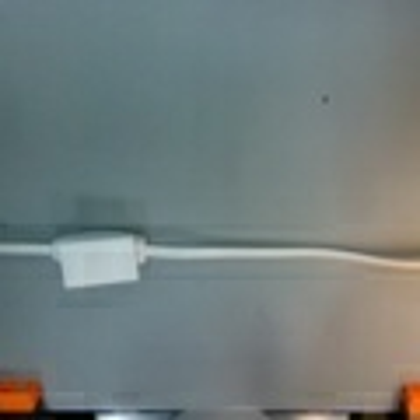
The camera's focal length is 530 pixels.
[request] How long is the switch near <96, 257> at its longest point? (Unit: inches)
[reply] 2.0 inches
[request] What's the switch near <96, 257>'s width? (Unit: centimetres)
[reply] 3.4 centimetres
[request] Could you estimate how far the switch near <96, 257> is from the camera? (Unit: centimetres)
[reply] 31.9 centimetres
